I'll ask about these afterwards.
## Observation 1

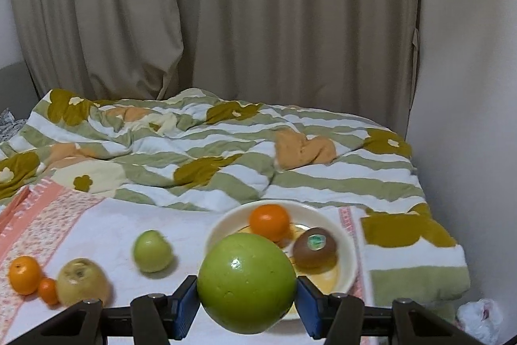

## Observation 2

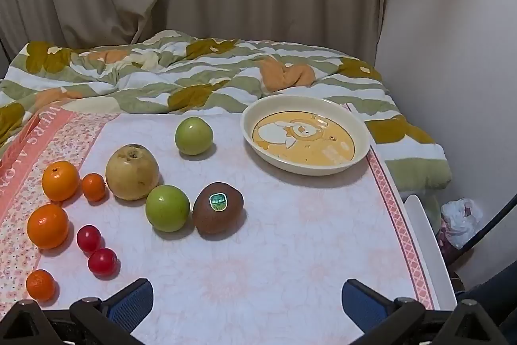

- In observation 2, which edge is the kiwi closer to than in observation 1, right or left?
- left
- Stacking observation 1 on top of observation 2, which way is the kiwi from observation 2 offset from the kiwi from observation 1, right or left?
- left
